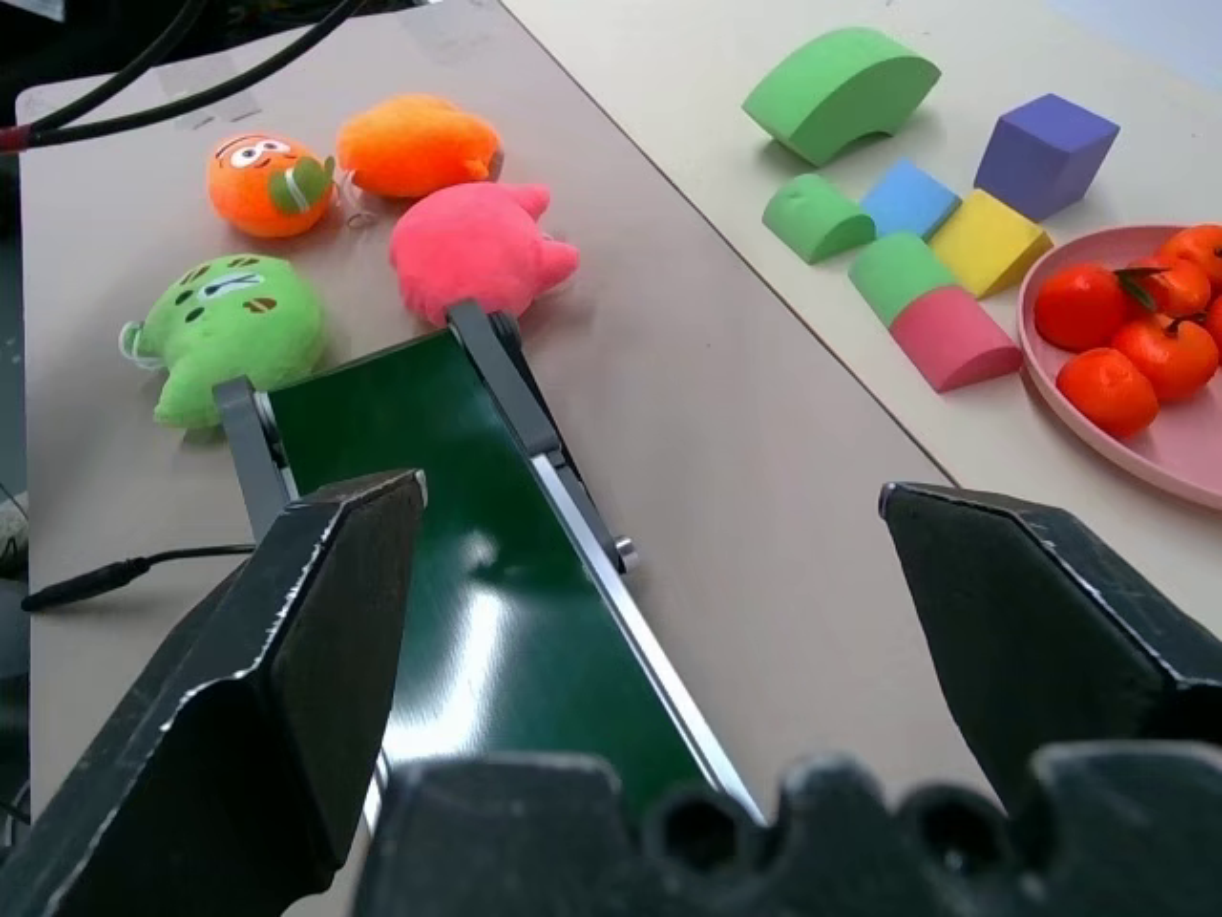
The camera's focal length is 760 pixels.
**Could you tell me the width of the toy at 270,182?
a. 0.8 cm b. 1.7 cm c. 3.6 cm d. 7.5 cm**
d.

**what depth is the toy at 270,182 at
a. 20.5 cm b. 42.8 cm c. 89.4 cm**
b.

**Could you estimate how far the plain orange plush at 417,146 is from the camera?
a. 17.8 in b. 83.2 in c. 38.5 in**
a.

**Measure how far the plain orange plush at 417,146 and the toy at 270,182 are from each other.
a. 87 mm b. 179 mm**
a.

